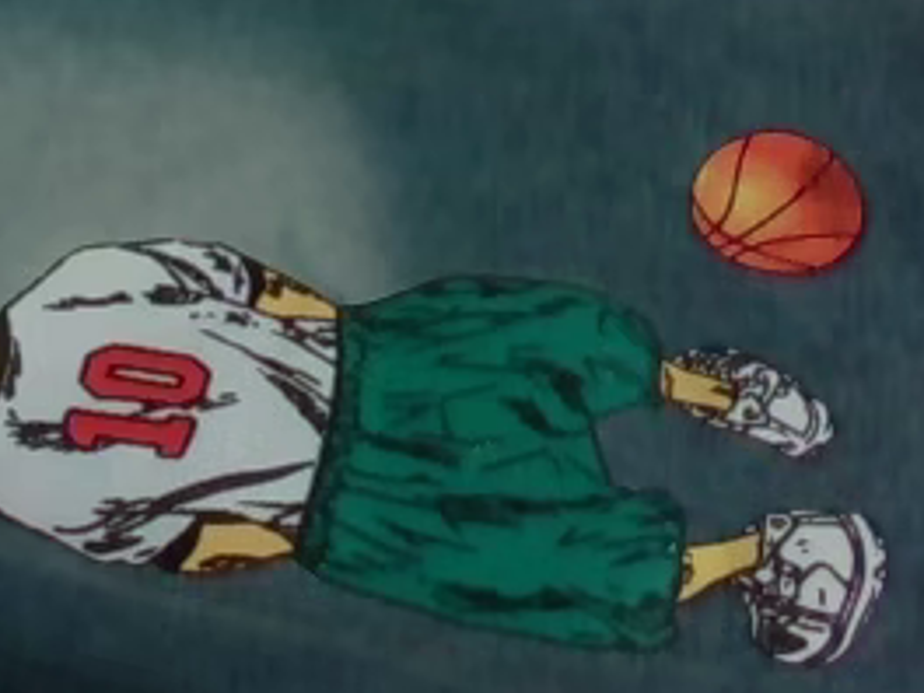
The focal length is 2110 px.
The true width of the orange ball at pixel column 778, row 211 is 0.026 m.
